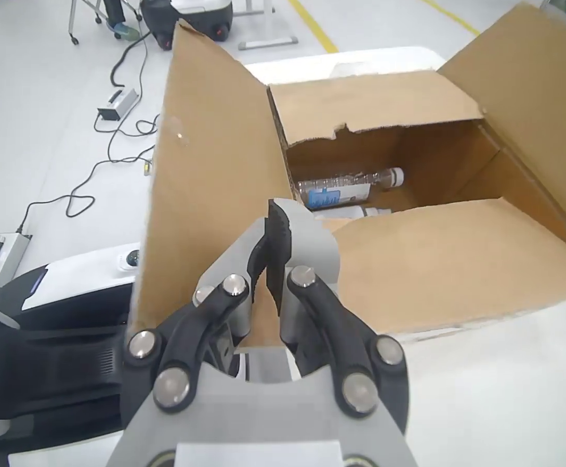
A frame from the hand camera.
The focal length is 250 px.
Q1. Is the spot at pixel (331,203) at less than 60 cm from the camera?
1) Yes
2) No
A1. 1

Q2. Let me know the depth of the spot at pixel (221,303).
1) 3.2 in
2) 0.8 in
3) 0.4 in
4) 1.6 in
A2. 1

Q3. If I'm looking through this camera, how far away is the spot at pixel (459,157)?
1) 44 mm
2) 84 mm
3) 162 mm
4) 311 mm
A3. 4

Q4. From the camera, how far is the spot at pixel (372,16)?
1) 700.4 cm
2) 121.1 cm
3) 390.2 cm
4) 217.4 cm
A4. 4

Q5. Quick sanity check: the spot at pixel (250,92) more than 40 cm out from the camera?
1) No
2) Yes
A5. 1

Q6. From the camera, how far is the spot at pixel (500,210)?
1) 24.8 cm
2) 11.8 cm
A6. 1

